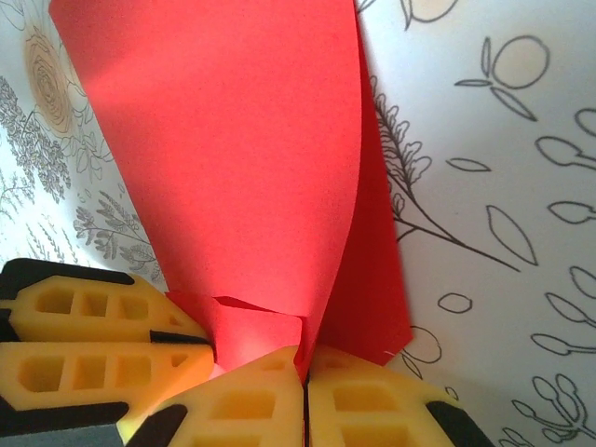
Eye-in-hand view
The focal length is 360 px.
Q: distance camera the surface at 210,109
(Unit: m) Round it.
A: 0.09 m
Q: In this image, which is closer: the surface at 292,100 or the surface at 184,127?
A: The surface at 292,100
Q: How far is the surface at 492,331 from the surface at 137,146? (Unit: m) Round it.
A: 0.11 m
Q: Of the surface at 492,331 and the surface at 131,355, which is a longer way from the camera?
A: The surface at 131,355
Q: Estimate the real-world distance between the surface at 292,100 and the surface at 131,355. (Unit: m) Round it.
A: 0.09 m
